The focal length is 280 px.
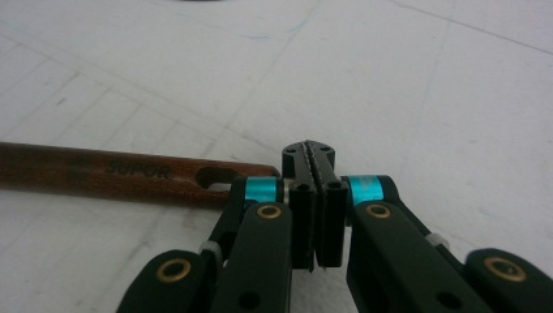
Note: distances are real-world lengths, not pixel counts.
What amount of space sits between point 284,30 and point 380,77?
5.7 centimetres

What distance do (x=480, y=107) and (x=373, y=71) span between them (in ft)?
0.173

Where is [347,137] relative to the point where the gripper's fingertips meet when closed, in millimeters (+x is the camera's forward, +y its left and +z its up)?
(11, -22, 15)

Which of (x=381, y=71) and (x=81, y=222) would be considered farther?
(x=381, y=71)

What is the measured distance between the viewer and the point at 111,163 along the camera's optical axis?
10.5 cm

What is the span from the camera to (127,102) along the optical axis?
12.9 centimetres

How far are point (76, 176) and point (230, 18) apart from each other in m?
0.110

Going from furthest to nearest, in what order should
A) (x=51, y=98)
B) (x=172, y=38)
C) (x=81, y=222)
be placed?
1. (x=172, y=38)
2. (x=51, y=98)
3. (x=81, y=222)

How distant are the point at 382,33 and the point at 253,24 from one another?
0.071 metres

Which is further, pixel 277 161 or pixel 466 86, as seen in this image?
pixel 466 86

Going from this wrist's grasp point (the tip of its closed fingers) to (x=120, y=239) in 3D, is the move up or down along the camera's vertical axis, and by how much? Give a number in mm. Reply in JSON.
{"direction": "down", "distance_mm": 23}

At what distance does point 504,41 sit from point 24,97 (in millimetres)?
245

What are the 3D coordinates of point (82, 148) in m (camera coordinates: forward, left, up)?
(0.117, 0.081, 0.003)

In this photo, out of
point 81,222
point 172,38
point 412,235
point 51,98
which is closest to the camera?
point 412,235

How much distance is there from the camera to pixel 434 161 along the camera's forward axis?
120 mm

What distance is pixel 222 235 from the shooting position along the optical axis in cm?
6.7

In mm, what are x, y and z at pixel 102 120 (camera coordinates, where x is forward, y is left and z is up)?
(124, 76, 16)

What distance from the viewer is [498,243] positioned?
10.5cm

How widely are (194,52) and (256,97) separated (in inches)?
1.67

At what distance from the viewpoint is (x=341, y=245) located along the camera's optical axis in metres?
0.074

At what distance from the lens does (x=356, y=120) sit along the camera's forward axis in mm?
128

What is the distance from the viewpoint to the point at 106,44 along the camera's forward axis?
5.69 inches

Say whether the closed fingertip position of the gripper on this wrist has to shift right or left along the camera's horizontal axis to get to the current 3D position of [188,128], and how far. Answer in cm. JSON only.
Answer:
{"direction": "left", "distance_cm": 4.7}

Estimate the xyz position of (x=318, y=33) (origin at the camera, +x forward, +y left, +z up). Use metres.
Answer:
(0.154, -0.023, 0.067)

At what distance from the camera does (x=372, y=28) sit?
15.7cm

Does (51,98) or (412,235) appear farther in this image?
(51,98)

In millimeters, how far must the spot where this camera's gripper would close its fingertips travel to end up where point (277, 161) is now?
11
